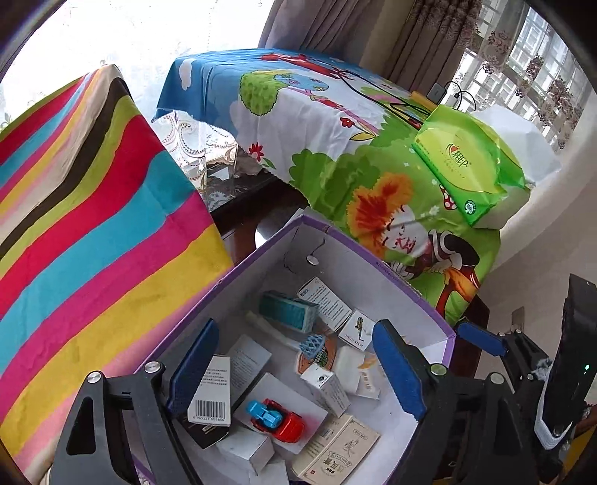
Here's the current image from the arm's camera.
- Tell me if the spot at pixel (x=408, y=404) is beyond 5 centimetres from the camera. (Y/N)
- Y
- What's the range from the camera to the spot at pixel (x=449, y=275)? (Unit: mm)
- 255 millimetres, roughly.
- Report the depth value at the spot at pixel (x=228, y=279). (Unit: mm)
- 198 millimetres.
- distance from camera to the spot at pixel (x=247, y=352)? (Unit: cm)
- The spot at pixel (x=247, y=352) sits about 23.6 centimetres away.
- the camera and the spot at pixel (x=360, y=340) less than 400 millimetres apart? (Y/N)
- Y
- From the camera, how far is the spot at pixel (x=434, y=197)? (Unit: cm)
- That's 20.7 centimetres.
